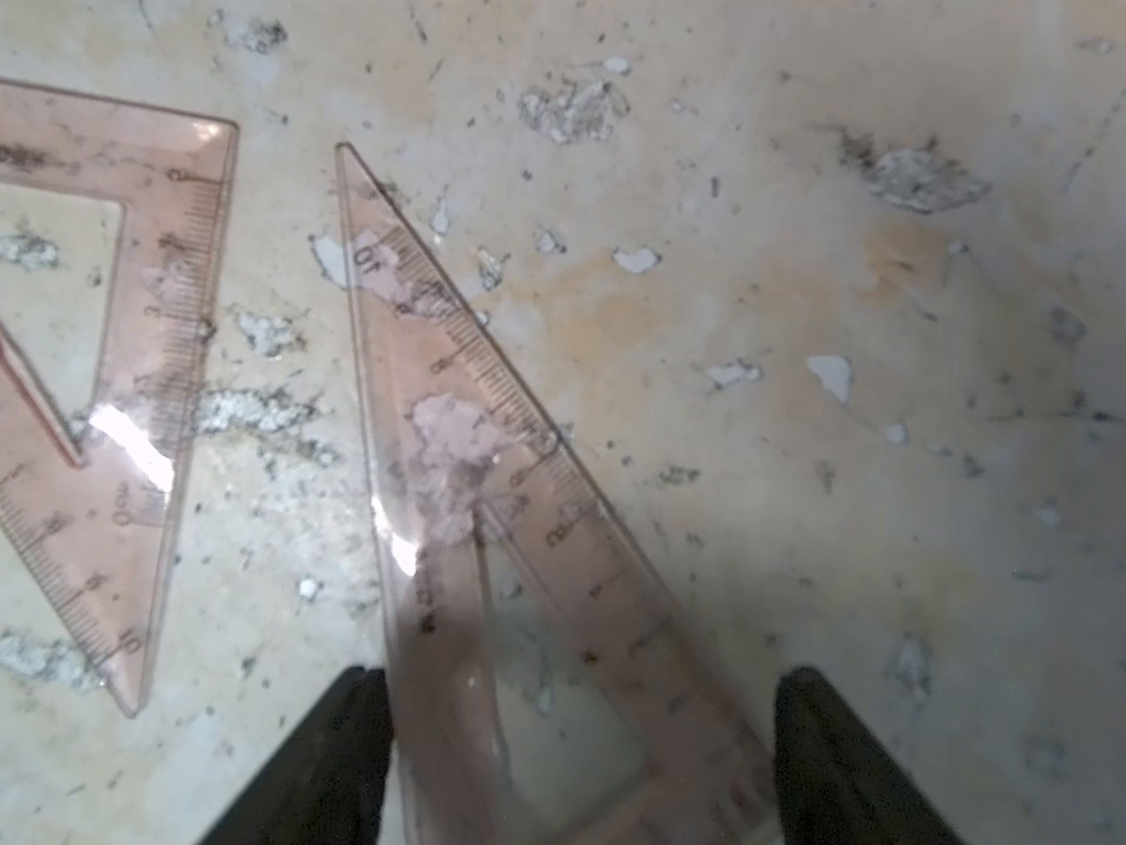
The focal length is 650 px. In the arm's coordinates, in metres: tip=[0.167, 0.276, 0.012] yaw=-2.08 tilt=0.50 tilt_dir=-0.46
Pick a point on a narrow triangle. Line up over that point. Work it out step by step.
Narrow triangle: pixel (467, 471)
Where the gripper would land: (575, 681)
Offset right in the picture ≈ -0.017 m
Offset up in the picture ≈ 0.031 m
Picture right, in the arm's axes = (cos(yaw), sin(yaw)) = (cos(-2.08), sin(-2.08)) = (-0.487, -0.873)
Picture up, in the arm's axes = (-sin(yaw), cos(yaw)) = (0.873, -0.487)
Move = offset right × picture right + offset up × picture up = -0.017 × (-0.487, -0.873) + 0.031 × (0.873, -0.487) = (0.035, 0.000) m
Goal = tip + move = (0.167, 0.276) + (0.035, 0.000) = (0.202, 0.276) m
Distance to move = √(0.035² + 0.000²) = 0.035 m
Lined up already (within 0.02 m)? 0.035 ≥ 0.02, so no
